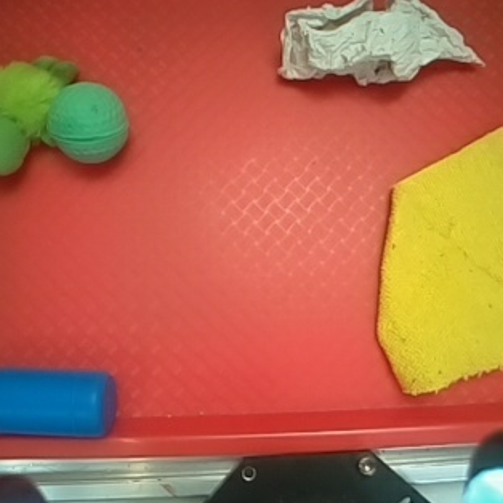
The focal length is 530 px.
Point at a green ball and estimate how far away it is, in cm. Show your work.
Pixel: (88, 120)
Opposite edges: (51, 110), (127, 135)
Apparent size = √((127 - 51)² + (135 - 110)²) = 80 px
Actual size ≈ 3.9 cm
Distance = focal length × actual size / apparent size = 530 × 3.9 / 80 = 25.8 cm
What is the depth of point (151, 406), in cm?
27.7
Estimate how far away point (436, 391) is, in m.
0.279
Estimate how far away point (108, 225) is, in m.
0.286
